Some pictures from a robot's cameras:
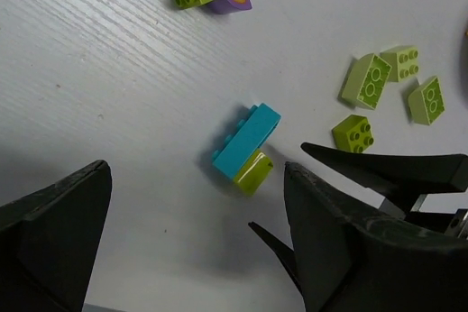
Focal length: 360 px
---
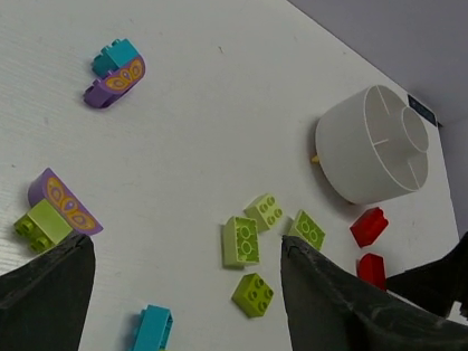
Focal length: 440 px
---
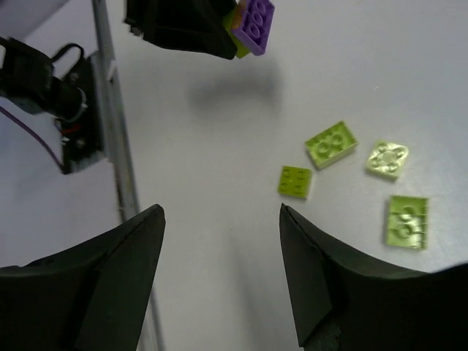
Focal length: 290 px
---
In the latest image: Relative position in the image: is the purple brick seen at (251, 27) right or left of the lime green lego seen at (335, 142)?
left

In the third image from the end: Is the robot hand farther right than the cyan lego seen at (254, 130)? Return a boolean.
false

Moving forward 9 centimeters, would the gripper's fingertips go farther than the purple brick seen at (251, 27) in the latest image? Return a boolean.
false

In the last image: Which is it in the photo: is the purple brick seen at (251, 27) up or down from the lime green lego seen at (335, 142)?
up

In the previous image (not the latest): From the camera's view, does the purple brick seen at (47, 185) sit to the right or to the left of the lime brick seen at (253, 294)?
left

